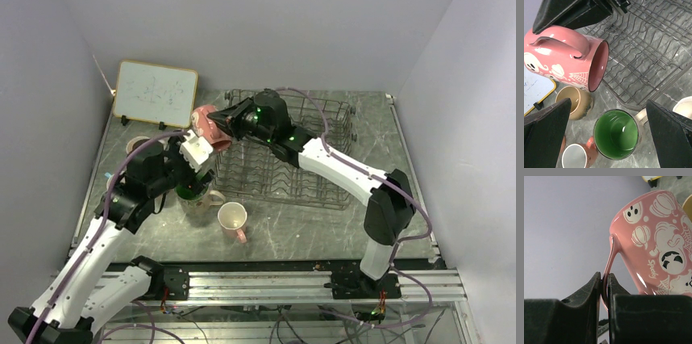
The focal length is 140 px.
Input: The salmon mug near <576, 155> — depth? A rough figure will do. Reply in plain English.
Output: From where the picture was taken, the salmon mug near <576, 155> is about 37cm away.
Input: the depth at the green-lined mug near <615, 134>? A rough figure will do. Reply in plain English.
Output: The z-distance from the camera to the green-lined mug near <615, 134> is 38cm.
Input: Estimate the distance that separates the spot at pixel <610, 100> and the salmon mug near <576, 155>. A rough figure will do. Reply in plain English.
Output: The distance separating the spot at pixel <610, 100> and the salmon mug near <576, 155> is roughly 18cm.
